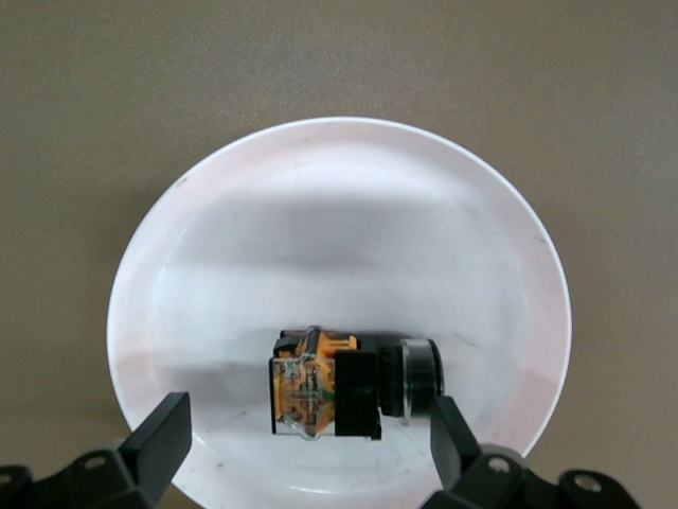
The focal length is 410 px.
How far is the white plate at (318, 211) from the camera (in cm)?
15.9
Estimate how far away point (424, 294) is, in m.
0.178
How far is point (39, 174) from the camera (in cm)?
16.3
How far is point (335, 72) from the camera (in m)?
0.160
